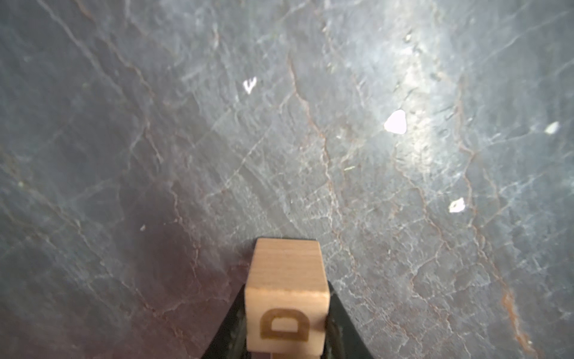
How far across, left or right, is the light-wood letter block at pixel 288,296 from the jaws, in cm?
0.1 centimeters to the right
